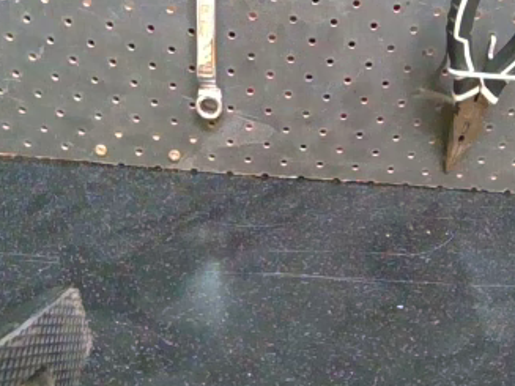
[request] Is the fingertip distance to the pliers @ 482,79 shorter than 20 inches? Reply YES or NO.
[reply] YES
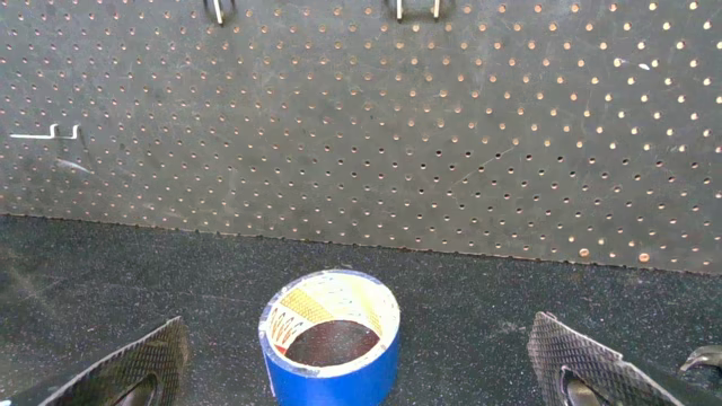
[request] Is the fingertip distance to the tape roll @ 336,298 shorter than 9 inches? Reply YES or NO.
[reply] YES
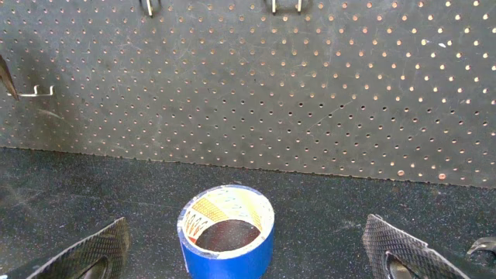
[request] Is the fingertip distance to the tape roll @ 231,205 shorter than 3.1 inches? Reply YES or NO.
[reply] NO
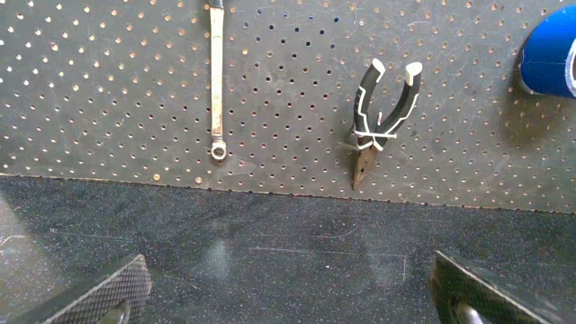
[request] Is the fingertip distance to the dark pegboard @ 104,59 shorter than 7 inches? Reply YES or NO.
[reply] NO
